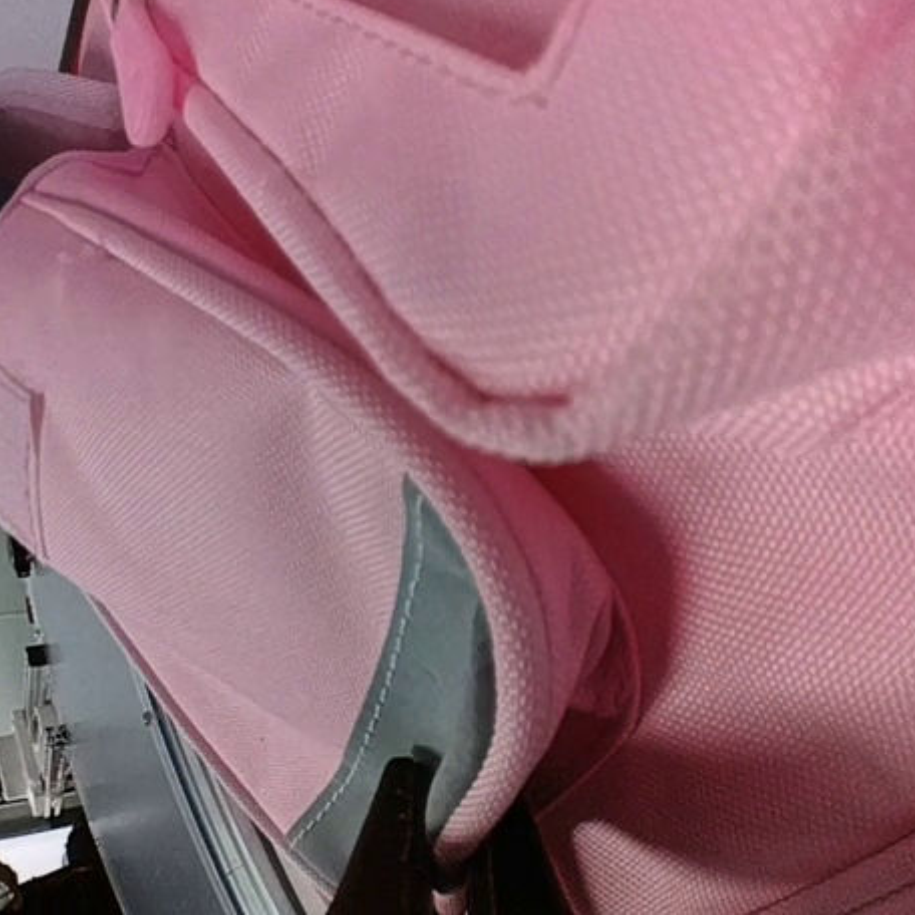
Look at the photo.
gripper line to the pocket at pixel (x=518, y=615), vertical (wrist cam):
up by 4 cm
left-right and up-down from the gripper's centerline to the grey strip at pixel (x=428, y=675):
left by 1 cm, up by 3 cm
